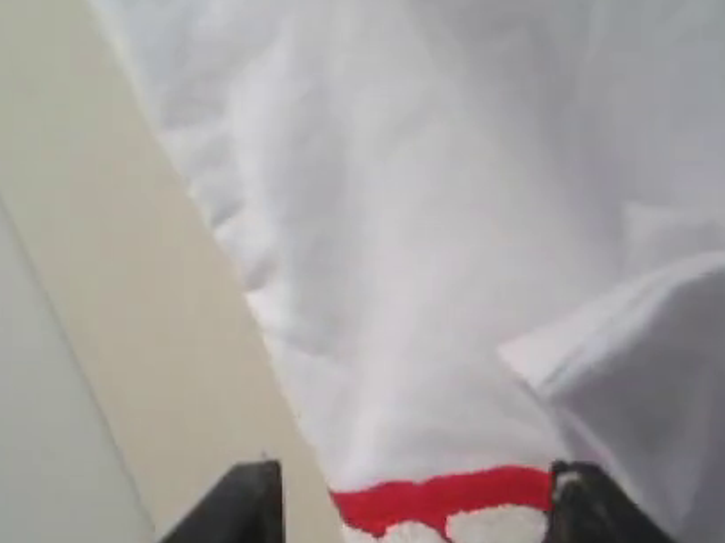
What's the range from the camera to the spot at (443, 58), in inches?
7.8 in

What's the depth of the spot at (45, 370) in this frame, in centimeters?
43.5 cm

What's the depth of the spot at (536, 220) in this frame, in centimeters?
19.8 cm

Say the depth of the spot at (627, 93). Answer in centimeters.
17.2 cm

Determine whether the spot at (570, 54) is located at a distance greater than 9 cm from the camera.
yep

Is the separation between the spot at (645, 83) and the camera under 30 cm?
yep

